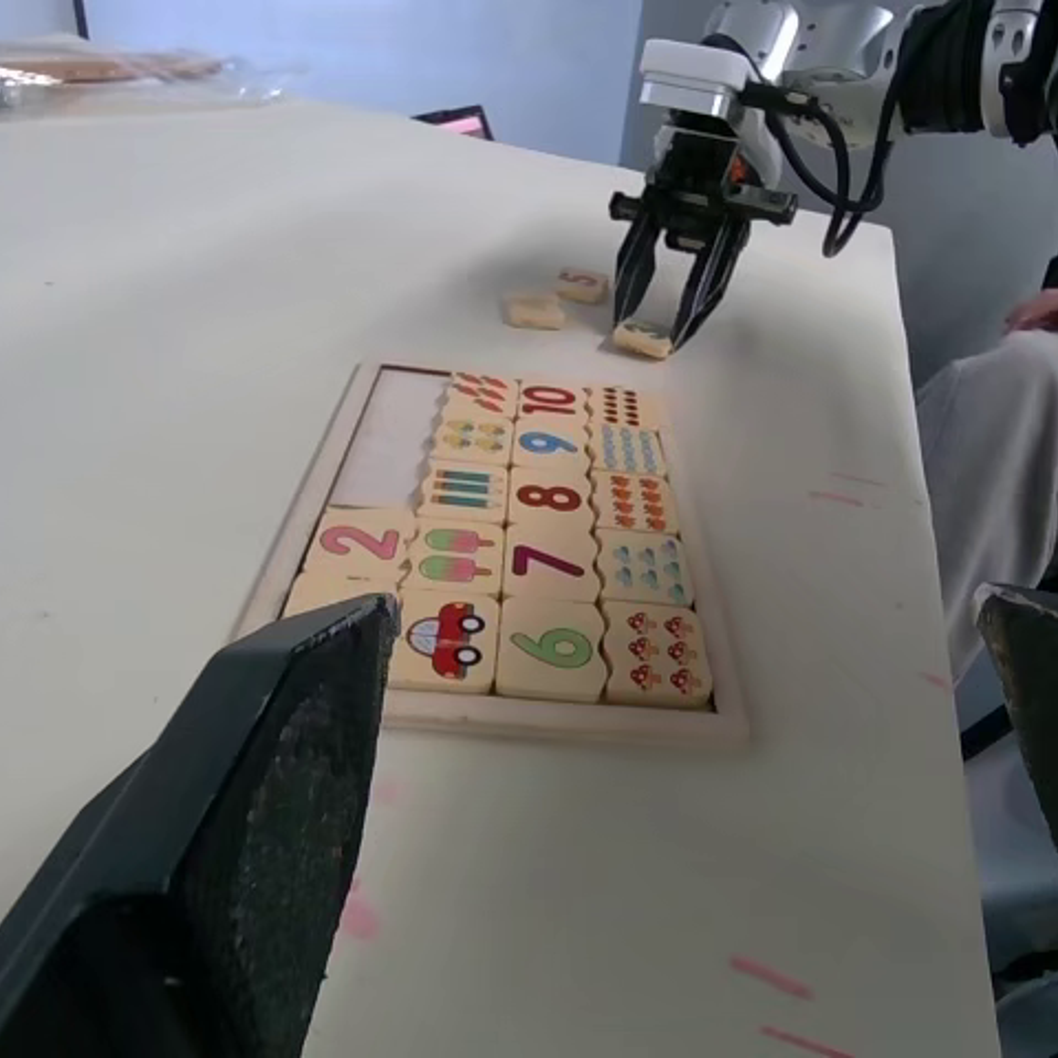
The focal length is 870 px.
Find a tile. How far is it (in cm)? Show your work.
Location: (552, 638)
Edge pixels: (501, 645), (597, 654)
Span in pixels = √((597 − 501)² + (654 − 645)²) = 96 px
Real span ≈ 2.5 cm
Distance from the camera = focal length × real span ÷ span in pixels = 870 × 2.5 ÷ 96 = 22.7 cm
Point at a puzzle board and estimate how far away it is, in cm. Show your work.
Location: (523, 512)
Edge pixels: (279, 537), (710, 571)
Span in pixels = √((710 − 279)² + (571 − 537)²) = 432 px
Real span ≈ 12.9 cm
Distance from the camera = focal length × real span ÷ span in pixels = 870 × 12.9 ÷ 432 = 26.0 cm
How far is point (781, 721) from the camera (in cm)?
22.5
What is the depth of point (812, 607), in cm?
27.0
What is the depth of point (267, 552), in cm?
24.2
